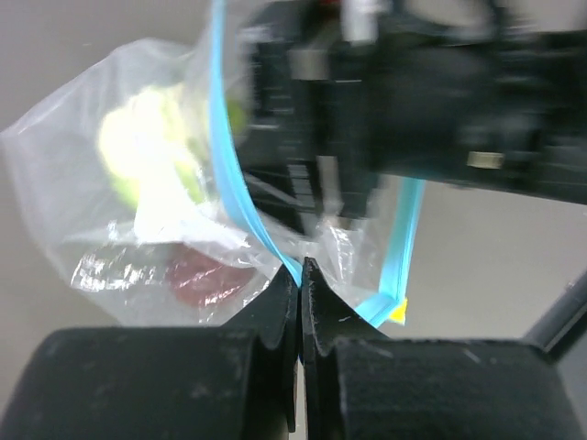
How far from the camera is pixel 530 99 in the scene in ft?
0.353

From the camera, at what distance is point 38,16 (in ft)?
0.897

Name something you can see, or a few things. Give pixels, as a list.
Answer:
- blue zip strip (229, 174)

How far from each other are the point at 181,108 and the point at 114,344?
0.272 metres

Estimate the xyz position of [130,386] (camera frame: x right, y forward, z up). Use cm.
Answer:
(-1.5, 3.1, -1.5)

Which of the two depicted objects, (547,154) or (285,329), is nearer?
(285,329)

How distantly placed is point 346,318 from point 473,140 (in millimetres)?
74

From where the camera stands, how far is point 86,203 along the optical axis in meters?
0.273

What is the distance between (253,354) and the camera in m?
0.037

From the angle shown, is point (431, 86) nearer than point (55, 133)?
Yes

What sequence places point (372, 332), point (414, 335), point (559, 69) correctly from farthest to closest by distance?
point (414, 335) > point (559, 69) > point (372, 332)

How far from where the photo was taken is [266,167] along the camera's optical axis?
158mm

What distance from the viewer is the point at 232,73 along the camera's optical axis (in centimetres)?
29.0

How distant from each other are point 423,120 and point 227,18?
0.777 ft

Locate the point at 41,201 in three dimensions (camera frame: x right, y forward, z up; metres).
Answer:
(-0.197, 0.272, 0.015)

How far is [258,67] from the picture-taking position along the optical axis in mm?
110

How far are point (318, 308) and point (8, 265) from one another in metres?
0.287

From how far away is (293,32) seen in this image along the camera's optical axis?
10.0 cm
